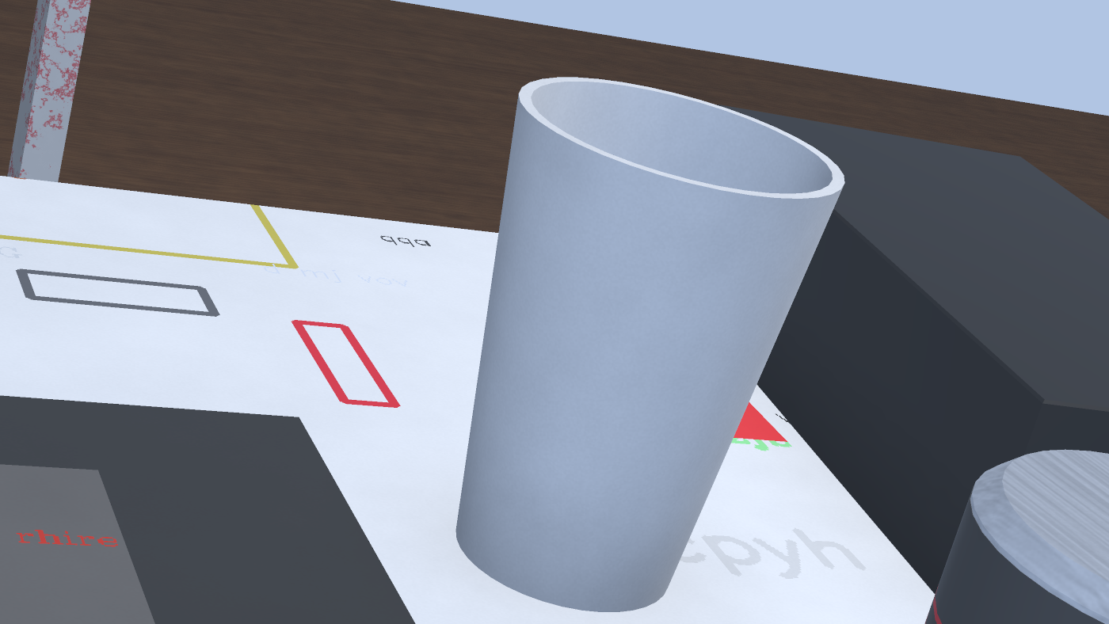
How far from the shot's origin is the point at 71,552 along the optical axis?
489 mm

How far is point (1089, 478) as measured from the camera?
0.379 meters

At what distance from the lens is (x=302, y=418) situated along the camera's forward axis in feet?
1.928

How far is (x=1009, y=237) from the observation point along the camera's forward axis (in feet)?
2.255

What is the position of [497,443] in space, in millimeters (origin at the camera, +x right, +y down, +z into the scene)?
(-14, 32, 519)

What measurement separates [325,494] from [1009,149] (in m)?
4.978

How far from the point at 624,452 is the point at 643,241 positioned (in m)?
0.054

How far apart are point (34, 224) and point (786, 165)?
25.9 centimetres

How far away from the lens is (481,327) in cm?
68.7

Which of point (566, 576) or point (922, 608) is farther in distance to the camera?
point (922, 608)

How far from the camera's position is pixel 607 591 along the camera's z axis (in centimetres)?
52.4

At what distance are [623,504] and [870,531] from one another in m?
0.127

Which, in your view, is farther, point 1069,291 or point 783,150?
point 1069,291

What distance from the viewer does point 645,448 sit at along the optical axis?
0.505m

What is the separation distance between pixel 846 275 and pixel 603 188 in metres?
0.189

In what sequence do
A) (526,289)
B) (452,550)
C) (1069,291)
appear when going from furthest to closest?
(1069,291) > (452,550) > (526,289)

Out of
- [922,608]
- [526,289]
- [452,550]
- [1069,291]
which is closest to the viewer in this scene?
[526,289]

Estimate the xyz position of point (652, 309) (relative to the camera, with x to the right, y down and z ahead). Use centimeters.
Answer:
(2.2, -0.1, 48.8)

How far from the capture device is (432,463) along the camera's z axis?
0.582m

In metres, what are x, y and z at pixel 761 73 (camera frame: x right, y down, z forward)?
(0.525, -0.605, 5.454)

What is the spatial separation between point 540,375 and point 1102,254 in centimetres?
26.7

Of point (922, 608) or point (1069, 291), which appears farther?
point (1069, 291)

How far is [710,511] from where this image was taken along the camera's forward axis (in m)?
0.598
